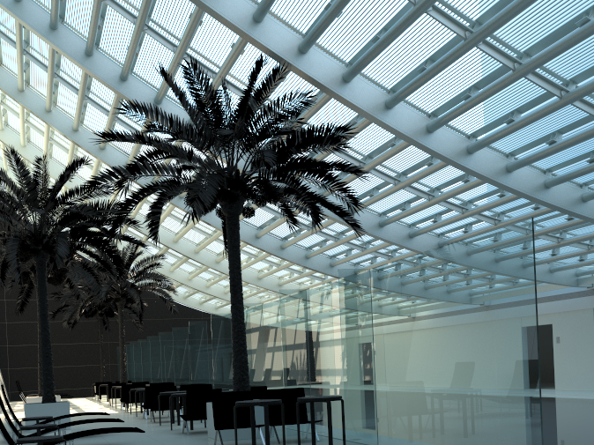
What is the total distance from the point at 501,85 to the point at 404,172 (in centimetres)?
561

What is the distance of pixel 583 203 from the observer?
16.4 meters

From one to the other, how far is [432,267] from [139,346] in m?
24.6

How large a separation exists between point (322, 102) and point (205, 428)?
715 centimetres

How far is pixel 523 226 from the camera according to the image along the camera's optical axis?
7905 mm

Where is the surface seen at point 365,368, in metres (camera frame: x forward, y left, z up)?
(11.11, -1.00, -2.13)

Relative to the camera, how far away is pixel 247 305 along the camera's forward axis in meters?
16.6

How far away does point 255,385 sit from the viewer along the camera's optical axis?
16.3 m

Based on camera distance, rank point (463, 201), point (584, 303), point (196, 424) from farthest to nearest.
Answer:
1. point (584, 303)
2. point (463, 201)
3. point (196, 424)

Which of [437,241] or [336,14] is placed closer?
[336,14]

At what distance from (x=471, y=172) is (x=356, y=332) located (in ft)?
19.3

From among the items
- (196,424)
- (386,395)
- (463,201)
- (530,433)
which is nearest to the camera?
(530,433)

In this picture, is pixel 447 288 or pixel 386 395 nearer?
pixel 447 288

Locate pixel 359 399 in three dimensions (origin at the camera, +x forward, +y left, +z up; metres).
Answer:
(10.98, -0.91, -2.57)

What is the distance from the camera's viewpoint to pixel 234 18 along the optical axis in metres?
14.6

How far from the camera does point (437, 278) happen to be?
9513mm

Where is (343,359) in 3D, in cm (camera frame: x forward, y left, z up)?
(1102, -67, -197)

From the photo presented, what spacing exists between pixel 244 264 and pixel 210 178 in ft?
61.3

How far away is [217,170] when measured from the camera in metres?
13.3

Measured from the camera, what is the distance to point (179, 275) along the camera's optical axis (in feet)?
124

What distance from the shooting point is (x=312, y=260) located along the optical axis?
27259 mm

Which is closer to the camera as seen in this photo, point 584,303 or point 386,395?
point 386,395

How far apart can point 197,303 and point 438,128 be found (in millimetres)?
30719
